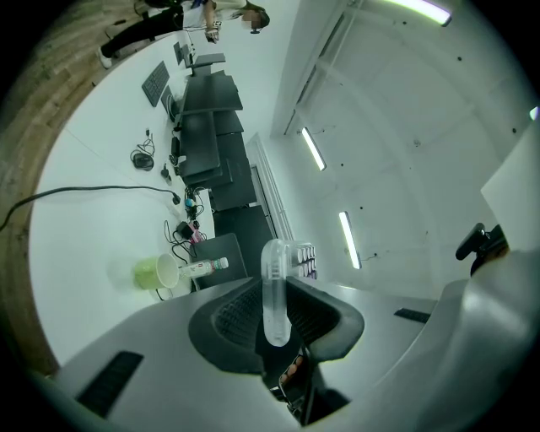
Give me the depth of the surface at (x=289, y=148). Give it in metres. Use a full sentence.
Measured from the camera, the surface at (x=289, y=148) is 4.22 m away.
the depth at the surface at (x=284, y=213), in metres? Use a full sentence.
The estimated depth of the surface at (x=284, y=213) from the camera is 3.32 m.
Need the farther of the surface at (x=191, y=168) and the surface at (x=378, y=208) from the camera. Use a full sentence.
Of the surface at (x=191, y=168) and the surface at (x=378, y=208), the more remote from the camera is the surface at (x=378, y=208).
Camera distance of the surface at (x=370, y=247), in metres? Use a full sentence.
The camera sees the surface at (x=370, y=247) at a depth of 2.35 m.
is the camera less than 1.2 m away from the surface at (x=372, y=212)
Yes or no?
no
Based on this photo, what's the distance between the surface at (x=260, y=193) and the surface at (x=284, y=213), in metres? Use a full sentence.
The actual distance between the surface at (x=260, y=193) and the surface at (x=284, y=213) is close to 1.17 m.
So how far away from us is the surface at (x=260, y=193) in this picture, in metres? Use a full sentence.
The surface at (x=260, y=193) appears at a camera distance of 3.99 m.
